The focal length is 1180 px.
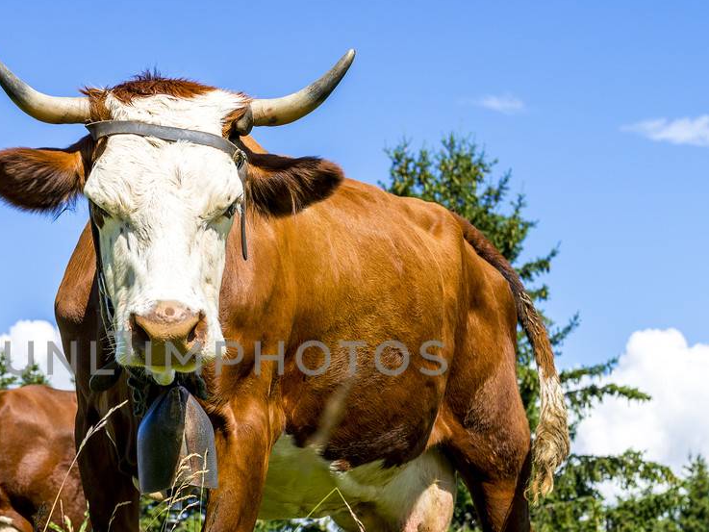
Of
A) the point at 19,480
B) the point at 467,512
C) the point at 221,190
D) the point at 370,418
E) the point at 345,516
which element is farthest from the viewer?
the point at 467,512

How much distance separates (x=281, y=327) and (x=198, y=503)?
85 cm

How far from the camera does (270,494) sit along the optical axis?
5871 millimetres

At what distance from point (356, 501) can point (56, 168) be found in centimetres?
260

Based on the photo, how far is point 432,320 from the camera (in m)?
6.04

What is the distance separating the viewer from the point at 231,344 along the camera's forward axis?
4.46 metres

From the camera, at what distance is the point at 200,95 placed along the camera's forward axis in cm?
482

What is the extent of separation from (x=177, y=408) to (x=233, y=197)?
0.85 m

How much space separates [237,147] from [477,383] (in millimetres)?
2503

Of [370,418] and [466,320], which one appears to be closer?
[370,418]

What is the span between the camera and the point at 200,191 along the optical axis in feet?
14.4

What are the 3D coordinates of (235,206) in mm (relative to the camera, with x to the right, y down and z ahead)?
(-461, -230, 4561)

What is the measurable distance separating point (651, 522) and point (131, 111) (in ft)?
65.4

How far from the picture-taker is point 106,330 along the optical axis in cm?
448

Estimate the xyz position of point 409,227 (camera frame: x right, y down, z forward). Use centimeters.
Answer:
(28, -20, 633)

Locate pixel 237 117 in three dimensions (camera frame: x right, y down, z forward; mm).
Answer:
(-478, -600, 4815)

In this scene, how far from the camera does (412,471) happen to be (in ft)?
21.3

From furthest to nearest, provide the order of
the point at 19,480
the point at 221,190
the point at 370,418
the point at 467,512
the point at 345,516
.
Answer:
1. the point at 467,512
2. the point at 19,480
3. the point at 345,516
4. the point at 370,418
5. the point at 221,190

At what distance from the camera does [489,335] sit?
6883 mm

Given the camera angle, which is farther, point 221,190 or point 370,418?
point 370,418

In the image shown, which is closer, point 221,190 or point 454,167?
point 221,190

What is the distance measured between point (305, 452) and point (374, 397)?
434 millimetres

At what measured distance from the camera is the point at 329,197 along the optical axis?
586cm
